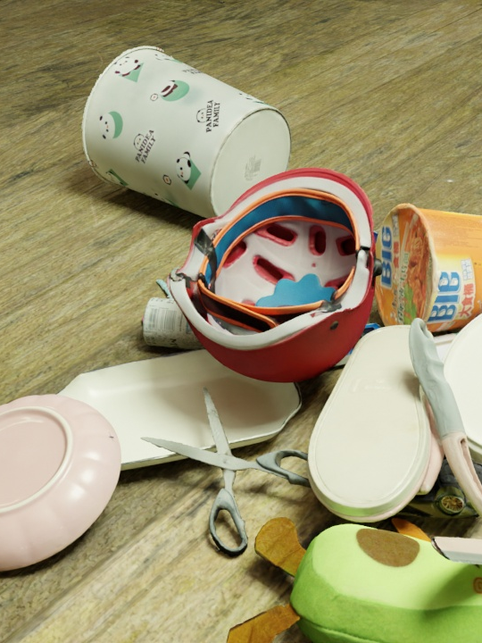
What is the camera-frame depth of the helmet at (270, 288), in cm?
86.1
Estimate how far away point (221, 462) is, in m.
0.758
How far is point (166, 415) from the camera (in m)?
0.842
